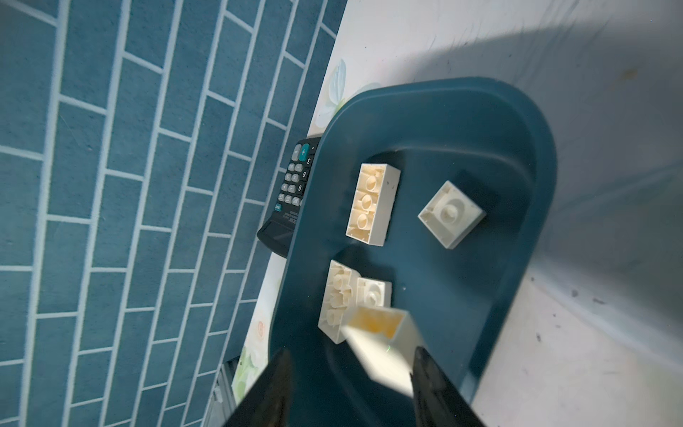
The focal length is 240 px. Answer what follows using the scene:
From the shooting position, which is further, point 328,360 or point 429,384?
point 328,360

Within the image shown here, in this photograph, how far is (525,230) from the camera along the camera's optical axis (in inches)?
3.52

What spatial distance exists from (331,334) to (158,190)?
0.929 feet

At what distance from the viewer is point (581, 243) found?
12.5cm

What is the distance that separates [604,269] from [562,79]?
102 mm

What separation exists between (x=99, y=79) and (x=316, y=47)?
25.9 centimetres

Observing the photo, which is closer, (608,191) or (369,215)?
(608,191)

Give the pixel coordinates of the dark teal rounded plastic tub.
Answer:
[517,155]

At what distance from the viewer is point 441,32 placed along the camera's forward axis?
20.7 cm

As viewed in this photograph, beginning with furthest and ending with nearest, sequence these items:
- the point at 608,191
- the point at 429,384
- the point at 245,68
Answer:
the point at 245,68
the point at 608,191
the point at 429,384

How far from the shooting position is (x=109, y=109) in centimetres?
26.0

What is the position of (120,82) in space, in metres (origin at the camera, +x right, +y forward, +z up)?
(-0.239, 0.257, 0.137)

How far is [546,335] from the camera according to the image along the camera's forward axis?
13.1 cm

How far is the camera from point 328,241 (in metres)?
0.225

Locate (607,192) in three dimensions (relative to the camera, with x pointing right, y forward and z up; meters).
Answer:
(0.133, 0.121, 0.013)

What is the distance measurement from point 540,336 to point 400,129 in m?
0.149

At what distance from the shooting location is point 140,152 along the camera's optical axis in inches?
11.35

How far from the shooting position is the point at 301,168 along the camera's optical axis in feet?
1.007

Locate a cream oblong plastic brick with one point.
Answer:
(381, 347)
